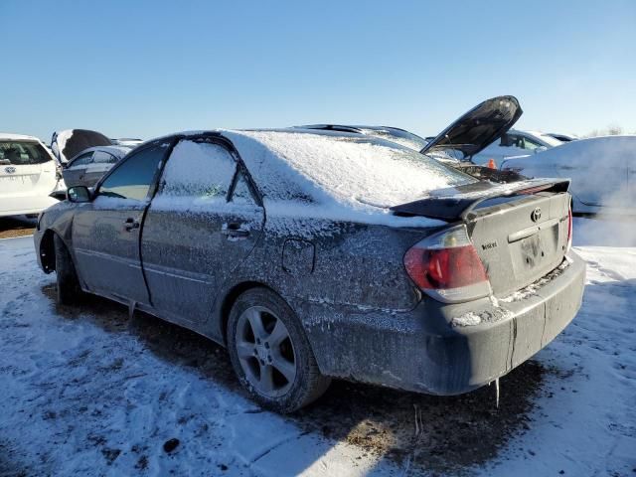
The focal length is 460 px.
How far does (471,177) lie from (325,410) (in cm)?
175

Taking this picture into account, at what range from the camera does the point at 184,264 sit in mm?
2785

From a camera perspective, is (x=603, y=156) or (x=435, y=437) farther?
(x=603, y=156)

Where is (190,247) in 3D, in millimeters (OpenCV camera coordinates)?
(-758, 56, 2738)

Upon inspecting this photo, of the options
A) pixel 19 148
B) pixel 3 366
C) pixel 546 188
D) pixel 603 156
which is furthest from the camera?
pixel 19 148

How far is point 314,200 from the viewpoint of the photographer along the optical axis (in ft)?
7.20

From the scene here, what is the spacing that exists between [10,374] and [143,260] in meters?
1.09

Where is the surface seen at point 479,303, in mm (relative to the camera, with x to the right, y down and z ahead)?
(671, 271, 1917)

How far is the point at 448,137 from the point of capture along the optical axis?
15.8 feet

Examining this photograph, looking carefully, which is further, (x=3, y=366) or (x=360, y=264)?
(x=3, y=366)

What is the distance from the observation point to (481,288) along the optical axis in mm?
1939

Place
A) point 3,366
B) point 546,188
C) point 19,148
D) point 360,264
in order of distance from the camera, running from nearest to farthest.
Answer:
point 360,264 < point 546,188 < point 3,366 < point 19,148

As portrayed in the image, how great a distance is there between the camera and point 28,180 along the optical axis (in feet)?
27.0

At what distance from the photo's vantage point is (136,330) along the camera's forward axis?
3.68m

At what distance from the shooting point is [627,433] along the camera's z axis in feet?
7.14

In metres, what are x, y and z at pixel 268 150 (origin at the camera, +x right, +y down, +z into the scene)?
(-0.27, -0.48, 2.51)

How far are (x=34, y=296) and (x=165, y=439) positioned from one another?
10.3 feet

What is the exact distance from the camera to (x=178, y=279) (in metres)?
2.85

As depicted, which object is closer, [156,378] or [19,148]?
[156,378]

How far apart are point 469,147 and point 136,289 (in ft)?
13.0

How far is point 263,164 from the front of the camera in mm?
2475

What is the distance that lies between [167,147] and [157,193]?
12.8 inches

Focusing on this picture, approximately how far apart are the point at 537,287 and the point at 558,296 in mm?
136
